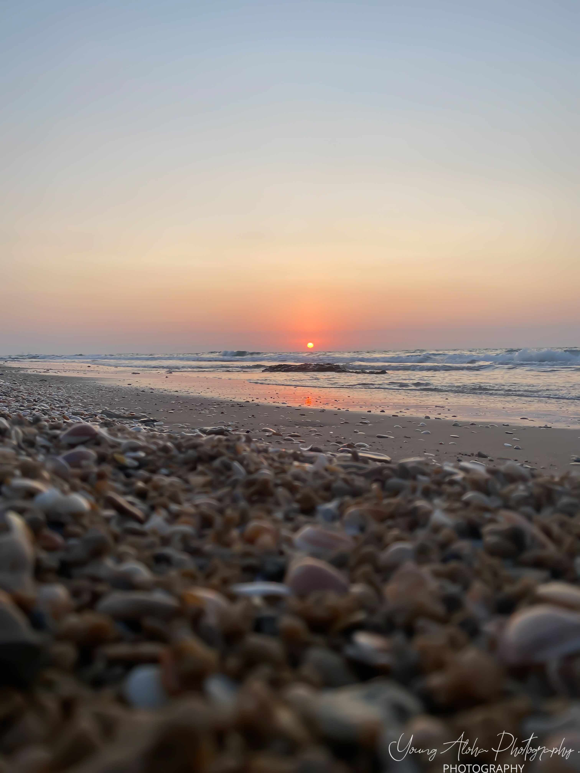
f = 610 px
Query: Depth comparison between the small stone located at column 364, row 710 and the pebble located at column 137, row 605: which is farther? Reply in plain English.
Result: In this photo, of the small stone located at column 364, row 710 and the pebble located at column 137, row 605, the more distant one is the pebble.
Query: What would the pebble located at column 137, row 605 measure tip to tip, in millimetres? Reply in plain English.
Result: Based on the photo, the length of the pebble located at column 137, row 605 is estimated at 27 mm.
